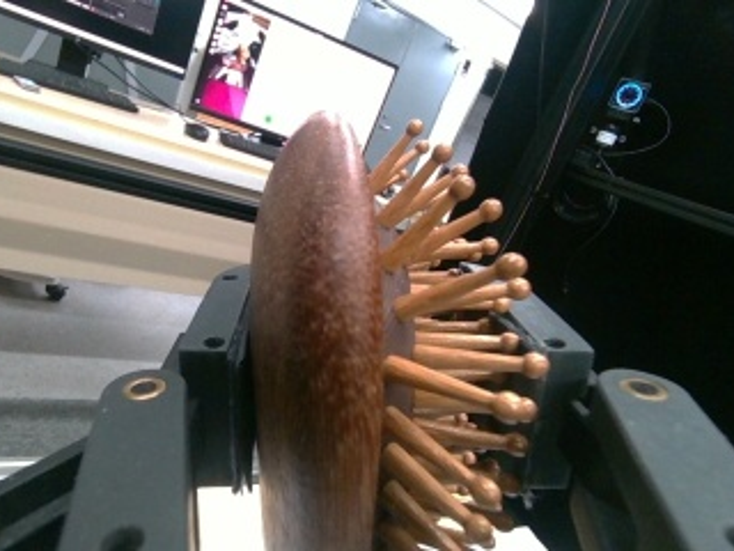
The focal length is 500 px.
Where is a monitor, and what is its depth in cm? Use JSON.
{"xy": [280, 74], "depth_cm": 157.3}
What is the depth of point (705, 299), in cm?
107.4
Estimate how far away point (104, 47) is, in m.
1.413
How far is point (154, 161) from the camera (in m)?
1.163
